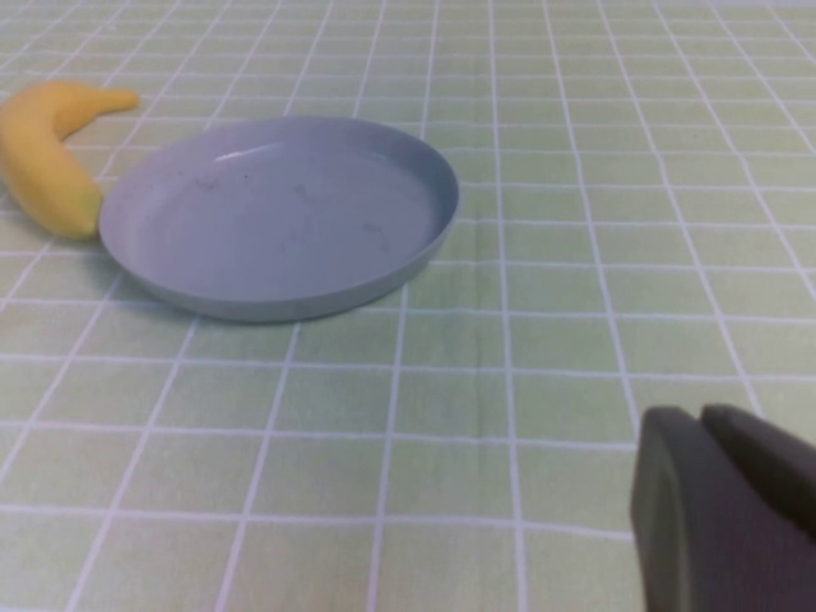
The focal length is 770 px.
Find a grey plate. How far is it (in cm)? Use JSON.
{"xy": [290, 217], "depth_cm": 42.8}
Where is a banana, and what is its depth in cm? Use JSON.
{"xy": [46, 179], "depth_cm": 41.0}
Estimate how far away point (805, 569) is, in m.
0.07
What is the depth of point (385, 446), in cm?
30.7
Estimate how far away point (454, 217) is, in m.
0.41
